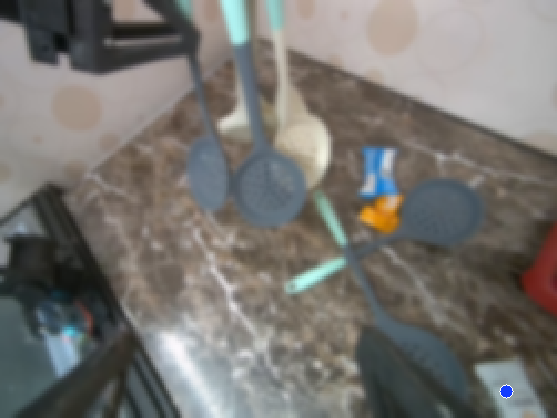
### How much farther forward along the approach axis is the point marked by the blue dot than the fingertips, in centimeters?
Around 10.1 centimeters

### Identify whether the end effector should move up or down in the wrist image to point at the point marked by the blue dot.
Down

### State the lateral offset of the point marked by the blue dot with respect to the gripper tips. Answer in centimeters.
31.5 centimeters right

